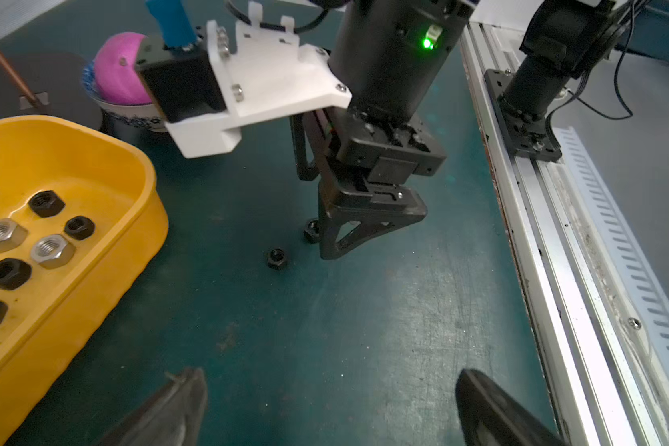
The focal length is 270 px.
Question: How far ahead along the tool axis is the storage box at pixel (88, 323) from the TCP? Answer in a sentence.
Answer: I'd say 0.077 meters.

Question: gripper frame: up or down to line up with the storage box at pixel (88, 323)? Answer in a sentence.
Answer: Go down.

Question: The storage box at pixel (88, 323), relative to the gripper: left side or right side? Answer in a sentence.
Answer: It's left for the storage box at pixel (88, 323).

